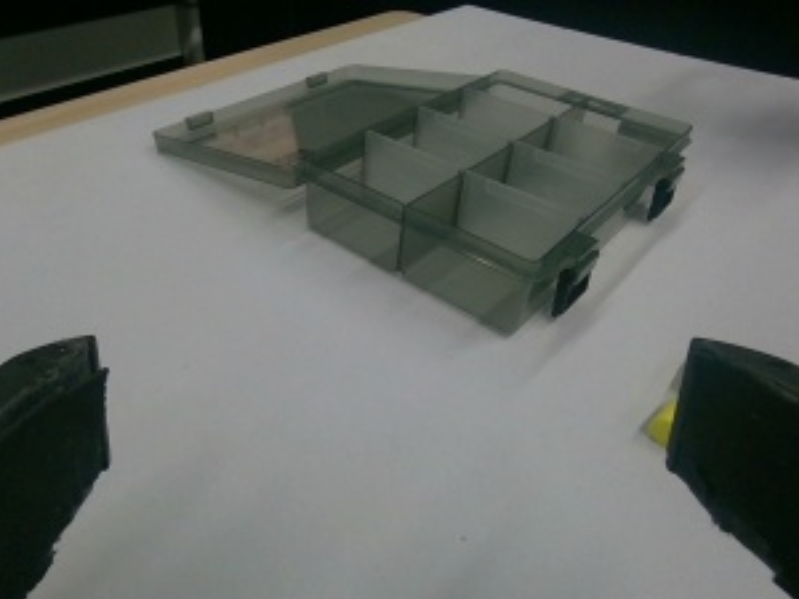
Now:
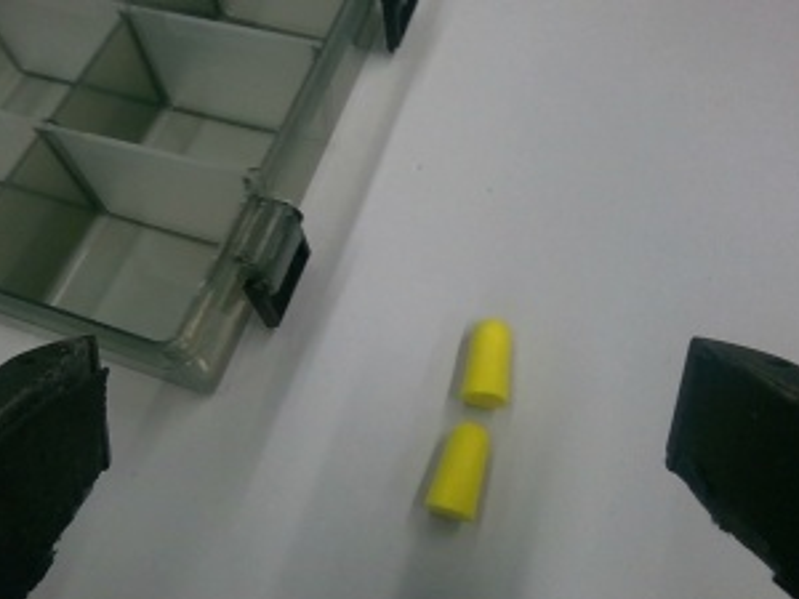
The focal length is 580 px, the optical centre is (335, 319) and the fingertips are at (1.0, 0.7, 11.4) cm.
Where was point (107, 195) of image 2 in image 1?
[468, 224]
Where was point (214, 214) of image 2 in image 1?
[539, 245]
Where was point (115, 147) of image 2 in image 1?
[503, 189]
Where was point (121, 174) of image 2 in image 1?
[488, 210]
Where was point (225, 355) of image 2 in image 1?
[523, 319]
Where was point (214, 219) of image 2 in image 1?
[535, 250]
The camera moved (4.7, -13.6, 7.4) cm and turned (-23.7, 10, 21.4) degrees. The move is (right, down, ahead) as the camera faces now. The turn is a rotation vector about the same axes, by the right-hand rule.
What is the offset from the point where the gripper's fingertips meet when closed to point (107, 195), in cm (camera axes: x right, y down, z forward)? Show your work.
In image 1: (468, 224)
Lens distortion: small
Without the rotation = (468, 224) rotated by (23.7, -10, -21.4) degrees = (280, -80)
Disparity in y = -80 - 195 = -275 px
Pixels from centre = -80 - 319 = -399 px
Depth = (focal length * move down - pixels from centre * move ahead) / disparity = (580 * (-13.6) - (-399) * 7.4) / (-275) = (-7888 - (-2952.6)) / (-275) = -4935.4 / (-275) = 17.9 cm
Right of the camera = (x - centre x) * depth / focal length = (107 - 335) * 17.9 / 580 = -7.0 cm
Down from the camera = (y - centre y) * depth / focal length = (195 - 319) * 17.9 / 580 = -3.8 cm
From the fingertips = (right, down, depth) - fingertips = (-7.0, -3.8, 17.9) - (1.0, 0.7, 11.4) = (-8.0, -4.5, 6.5) cm
Between the fingers? no
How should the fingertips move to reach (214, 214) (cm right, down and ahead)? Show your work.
In image 1: (539, 245)
Lens distortion: small
Without the rotation = (539, 245) rotated by (23.7, -10, -21.4) degrees = (363, -79)
Disparity in y = -79 - 214 = -293 px
Pixels from centre = -79 - 319 = -398 px
Depth = (focal length * move down - pixels from centre * move ahead) / disparity = (580 * (-13.6) - (-398) * 7.4) / (-293) = (-7888 - (-2945.2)) / (-293) = -4942.8 / (-293) = 16.9 cm
Right of the camera = (x - centre x) * depth / focal length = (214 - 335) * 16.9 / 580 = -3.5 cm
Down from the camera = (y - centre y) * depth / focal length = (214 - 319) * 16.9 / 580 = -3.1 cm
From the fingertips = (right, down, depth) - fingertips = (-3.5, -3.1, 16.9) - (1.0, 0.7, 11.4) = (-4.5, -3.8, 5.5) cm
Between the fingers? no
